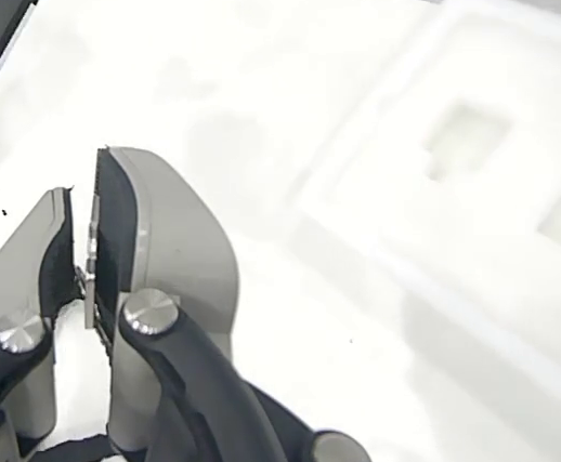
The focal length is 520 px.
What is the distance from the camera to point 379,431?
420 mm

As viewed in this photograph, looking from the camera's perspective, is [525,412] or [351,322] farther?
[351,322]

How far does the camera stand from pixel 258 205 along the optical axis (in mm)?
486

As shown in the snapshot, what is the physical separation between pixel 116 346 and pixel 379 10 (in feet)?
1.501

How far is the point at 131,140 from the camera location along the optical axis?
0.550m

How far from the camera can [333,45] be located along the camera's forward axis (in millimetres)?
486

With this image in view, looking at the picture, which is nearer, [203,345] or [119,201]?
[203,345]

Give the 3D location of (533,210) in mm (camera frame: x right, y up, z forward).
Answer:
(154, 15, 385)

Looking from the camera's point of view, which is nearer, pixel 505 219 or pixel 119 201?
pixel 119 201

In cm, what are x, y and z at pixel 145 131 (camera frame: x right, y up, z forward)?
(-14.2, 10.8, 54.6)

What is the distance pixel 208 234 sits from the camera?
0.100 m

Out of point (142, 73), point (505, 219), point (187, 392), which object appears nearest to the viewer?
point (187, 392)

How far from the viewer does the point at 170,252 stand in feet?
0.317

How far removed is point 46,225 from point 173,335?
0.136 ft

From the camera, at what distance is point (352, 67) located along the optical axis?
477 mm

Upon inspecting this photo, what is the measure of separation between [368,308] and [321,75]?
0.205 metres

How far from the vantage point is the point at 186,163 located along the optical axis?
520 mm

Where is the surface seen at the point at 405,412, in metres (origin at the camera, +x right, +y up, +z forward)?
(0.084, -0.127, 0.417)

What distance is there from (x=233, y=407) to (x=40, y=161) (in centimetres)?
60.1

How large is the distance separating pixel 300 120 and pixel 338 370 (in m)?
0.212

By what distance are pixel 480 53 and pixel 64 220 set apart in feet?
1.228

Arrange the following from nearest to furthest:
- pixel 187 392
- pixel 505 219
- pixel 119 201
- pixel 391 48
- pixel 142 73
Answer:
1. pixel 187 392
2. pixel 119 201
3. pixel 505 219
4. pixel 391 48
5. pixel 142 73

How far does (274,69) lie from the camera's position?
1.653ft
